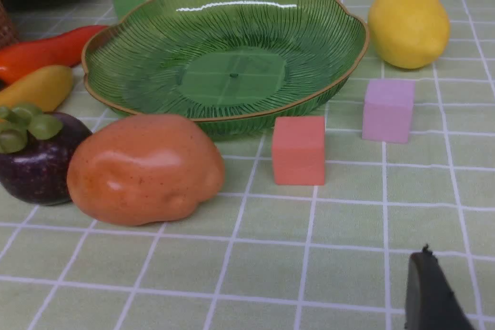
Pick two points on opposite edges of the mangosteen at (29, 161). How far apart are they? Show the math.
Real span ≈ 6.1 cm
Edge pixels: (18, 198), (46, 112)
Apparent span = √((46 − 18)² + (198 − 112)²) = 90 px
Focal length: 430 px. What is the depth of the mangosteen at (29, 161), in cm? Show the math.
Distance from the camera = focal length × real span ÷ apparent span = 430 × 6.1 ÷ 90 = 29.1 cm
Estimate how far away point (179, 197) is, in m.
0.264
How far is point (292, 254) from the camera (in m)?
0.260
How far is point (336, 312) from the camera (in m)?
0.231
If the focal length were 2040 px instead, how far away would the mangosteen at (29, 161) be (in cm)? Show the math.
Distance from the camera = focal length × real span ÷ apparent span = 2040 × 6.1 ÷ 90 = 138.3 cm
